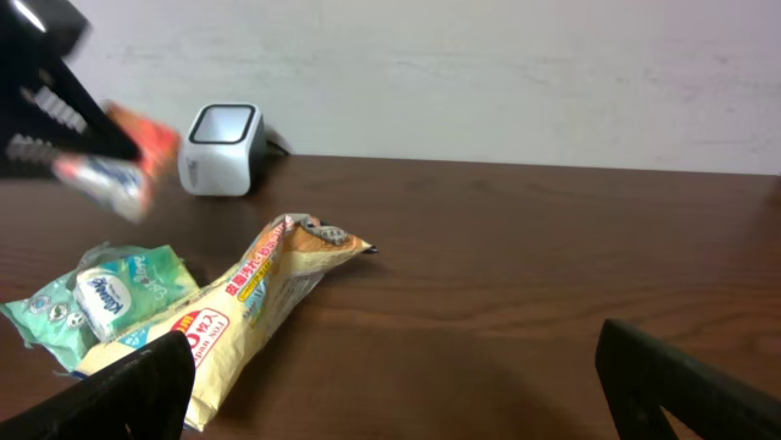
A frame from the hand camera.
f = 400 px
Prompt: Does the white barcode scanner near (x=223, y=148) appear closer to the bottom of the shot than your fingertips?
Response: Nope.

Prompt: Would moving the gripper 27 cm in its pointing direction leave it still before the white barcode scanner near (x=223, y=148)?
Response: Yep.

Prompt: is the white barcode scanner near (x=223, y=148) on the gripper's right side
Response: Nope.

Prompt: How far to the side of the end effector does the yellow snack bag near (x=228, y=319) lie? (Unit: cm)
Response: 9.4 left

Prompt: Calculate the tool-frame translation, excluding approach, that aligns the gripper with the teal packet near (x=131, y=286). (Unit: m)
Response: 0.188 left, 0.094 down

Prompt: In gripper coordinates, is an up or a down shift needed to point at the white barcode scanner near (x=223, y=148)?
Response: down

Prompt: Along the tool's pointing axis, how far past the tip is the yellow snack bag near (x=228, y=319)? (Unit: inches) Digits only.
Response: 4.5

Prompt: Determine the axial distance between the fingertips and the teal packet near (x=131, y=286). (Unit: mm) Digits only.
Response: 168

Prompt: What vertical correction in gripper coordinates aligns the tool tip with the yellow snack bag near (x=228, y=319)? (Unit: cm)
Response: 8.0 down

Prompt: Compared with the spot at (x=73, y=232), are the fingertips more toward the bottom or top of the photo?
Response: Bottom.

